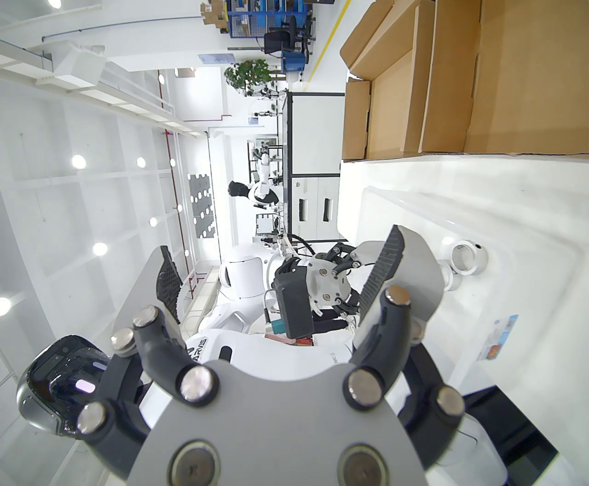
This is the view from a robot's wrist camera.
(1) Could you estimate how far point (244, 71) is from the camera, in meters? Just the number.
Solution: 3.94
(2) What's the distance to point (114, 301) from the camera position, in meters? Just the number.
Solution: 4.35
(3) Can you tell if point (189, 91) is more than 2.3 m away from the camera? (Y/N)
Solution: Y
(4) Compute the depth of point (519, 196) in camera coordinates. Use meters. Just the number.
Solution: 0.23
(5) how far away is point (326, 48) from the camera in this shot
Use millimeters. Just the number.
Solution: 2921
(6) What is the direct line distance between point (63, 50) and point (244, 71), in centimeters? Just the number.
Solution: 264
